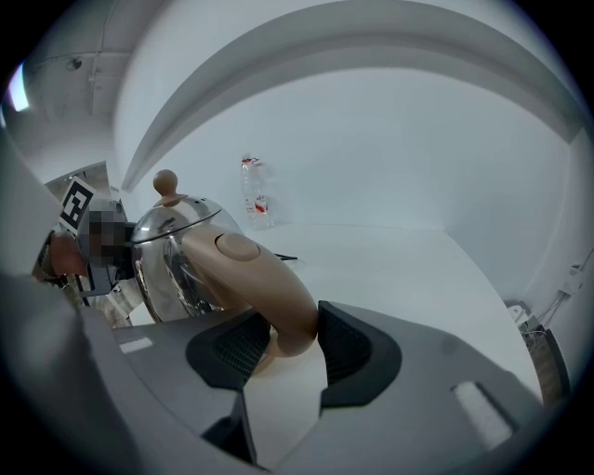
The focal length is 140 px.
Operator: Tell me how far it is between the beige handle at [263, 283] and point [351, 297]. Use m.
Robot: approx. 0.233 m
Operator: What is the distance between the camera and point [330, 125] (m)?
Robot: approx. 0.380 m
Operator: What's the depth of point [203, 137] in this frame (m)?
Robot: approx. 0.560 m
